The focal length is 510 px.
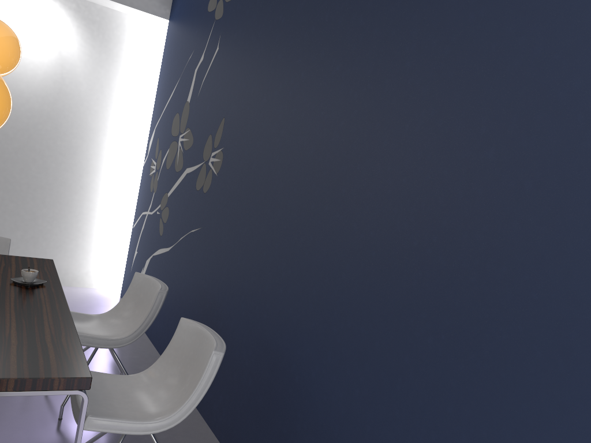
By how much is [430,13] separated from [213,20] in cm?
280

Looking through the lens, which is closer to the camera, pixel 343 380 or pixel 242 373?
pixel 343 380

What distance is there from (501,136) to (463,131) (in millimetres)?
160

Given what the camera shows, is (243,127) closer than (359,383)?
No

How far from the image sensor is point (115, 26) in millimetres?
5786

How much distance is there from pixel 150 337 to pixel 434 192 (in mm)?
3542

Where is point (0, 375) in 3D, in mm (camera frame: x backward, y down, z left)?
(-1676, 506, 967)

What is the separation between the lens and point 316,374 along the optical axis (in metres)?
2.30

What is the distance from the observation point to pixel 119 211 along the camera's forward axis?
6086mm

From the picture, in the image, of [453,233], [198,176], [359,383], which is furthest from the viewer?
[198,176]

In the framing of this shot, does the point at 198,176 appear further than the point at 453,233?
Yes

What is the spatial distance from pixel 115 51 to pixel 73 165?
1.38 meters

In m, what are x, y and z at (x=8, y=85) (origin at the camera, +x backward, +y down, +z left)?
(-5.37, -1.43, 3.01)

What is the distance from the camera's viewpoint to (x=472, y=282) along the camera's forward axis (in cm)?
163

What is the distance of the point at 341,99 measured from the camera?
8.01 feet

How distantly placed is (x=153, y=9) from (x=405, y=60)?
4460 millimetres

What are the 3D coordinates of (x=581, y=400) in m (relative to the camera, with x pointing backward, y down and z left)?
(-1.29, 0.45, -0.72)

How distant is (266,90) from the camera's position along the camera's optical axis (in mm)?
3201

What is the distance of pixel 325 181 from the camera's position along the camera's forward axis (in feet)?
8.09

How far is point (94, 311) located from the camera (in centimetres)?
517

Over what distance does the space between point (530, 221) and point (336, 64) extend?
1384 mm

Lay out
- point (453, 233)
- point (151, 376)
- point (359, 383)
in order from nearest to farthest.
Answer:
point (453, 233), point (359, 383), point (151, 376)

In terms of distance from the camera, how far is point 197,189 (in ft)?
13.4
